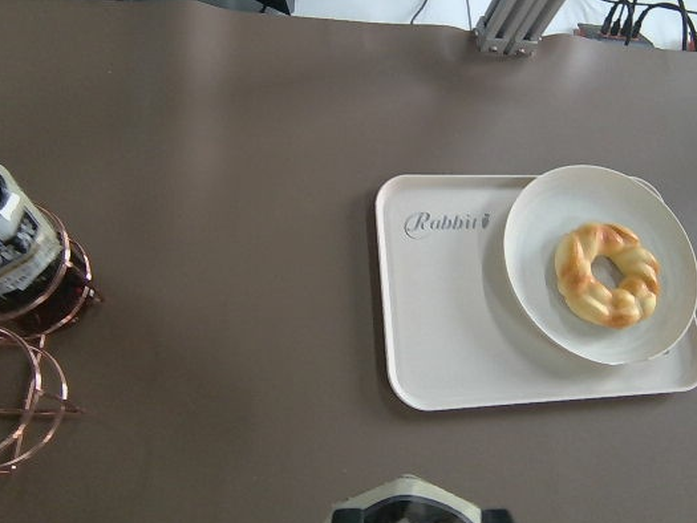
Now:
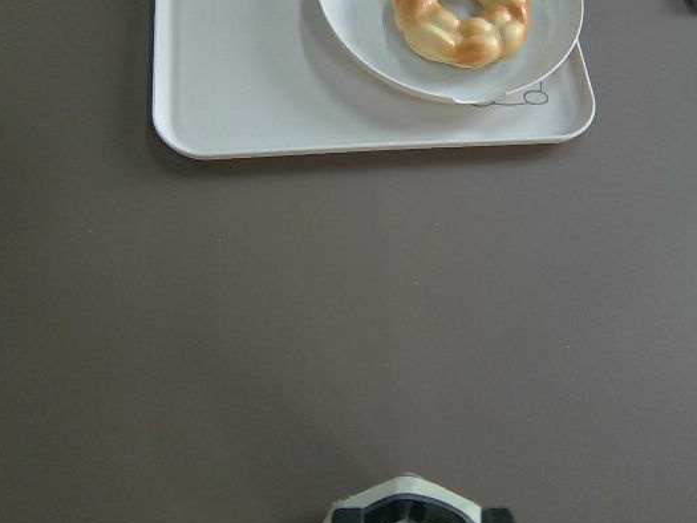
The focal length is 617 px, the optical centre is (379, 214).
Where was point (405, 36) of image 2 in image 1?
[567, 300]
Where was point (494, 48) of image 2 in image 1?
[636, 316]
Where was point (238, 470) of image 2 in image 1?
out of view
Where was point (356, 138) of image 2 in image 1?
[532, 388]
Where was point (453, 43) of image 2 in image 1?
[607, 313]
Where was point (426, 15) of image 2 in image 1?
[587, 289]
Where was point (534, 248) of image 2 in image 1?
[665, 482]
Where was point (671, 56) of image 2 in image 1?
out of view
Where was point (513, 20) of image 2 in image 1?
[649, 294]
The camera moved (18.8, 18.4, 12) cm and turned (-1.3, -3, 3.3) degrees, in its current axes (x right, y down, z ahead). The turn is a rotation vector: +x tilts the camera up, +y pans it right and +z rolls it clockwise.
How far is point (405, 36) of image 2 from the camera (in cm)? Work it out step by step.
Match in image 1: (567, 300)
Lens distortion: small
Without the rotation = (567, 300) rotated by (1.3, 3, -3.3) degrees = (607, 275)
Disparity in y = 275 - 36 = 239 px
Pixels from centre = 275 - 214 = 61 px
Depth = (focal length × move down - pixels from centre × move ahead) / disparity = (617 × 18.4 - 61 × 12) / 239 = (11352.8 - 732) / 239 = 10620.8 / 239 = 44.4 cm
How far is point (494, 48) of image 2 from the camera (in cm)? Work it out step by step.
Match in image 1: (636, 316)
Lens distortion: small
Without the rotation = (636, 316) rotated by (1.3, 3, -3.3) degrees = (679, 288)
Disparity in y = 288 - 48 = 240 px
Pixels from centre = 288 - 214 = 74 px
Depth = (focal length × move down - pixels from centre × move ahead) / disparity = (617 × 18.4 - 74 × 12) / 240 = (11352.8 - 888) / 240 = 10464.8 / 240 = 43.6 cm
